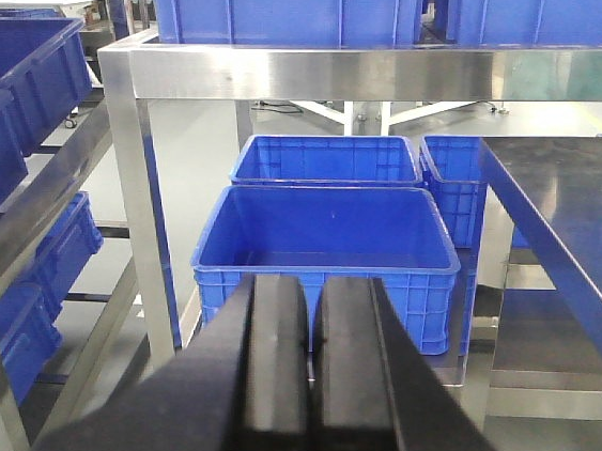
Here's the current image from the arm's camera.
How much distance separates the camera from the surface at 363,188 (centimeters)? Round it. Somewhere near 107 cm.
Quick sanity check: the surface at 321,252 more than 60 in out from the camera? no
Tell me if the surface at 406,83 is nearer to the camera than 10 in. no
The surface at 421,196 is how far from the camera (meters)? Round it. Maybe 1.08 m.
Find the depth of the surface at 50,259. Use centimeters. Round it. Its depth is about 116 cm.
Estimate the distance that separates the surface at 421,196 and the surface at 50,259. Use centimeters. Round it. Around 81 cm.
